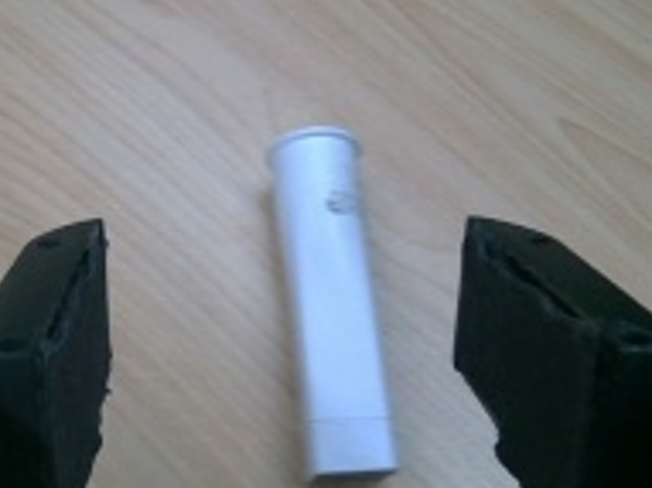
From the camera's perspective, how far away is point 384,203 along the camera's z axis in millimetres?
221

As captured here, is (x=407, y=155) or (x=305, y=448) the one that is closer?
(x=305, y=448)

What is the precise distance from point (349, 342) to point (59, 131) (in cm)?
11.0

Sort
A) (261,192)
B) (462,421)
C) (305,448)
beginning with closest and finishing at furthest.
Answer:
(305,448), (462,421), (261,192)

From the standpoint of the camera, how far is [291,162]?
0.197 meters

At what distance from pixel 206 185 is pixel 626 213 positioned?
4.87 inches

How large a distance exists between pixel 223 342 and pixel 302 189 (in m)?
0.045

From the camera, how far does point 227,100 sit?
0.754 ft

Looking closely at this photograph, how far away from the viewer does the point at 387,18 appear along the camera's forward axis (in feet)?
0.832

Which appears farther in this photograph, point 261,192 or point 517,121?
point 517,121

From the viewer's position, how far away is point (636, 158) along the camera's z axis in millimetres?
241

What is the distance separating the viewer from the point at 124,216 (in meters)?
0.207

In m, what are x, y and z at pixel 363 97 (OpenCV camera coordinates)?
(0.011, -0.046, 0.238)

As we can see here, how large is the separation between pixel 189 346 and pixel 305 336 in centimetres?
3.4

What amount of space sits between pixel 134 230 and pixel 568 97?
14.4 cm

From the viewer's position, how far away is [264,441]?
0.610 feet

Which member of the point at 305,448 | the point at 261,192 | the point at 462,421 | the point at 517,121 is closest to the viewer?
the point at 305,448

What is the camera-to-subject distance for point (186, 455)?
182mm

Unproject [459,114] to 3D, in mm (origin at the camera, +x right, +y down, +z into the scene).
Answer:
(41, -41, 240)

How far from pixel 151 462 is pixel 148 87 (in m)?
0.115

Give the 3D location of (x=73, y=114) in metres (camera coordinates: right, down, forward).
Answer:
(-0.078, -0.040, 0.220)

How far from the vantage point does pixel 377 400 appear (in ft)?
0.574

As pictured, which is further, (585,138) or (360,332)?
(585,138)
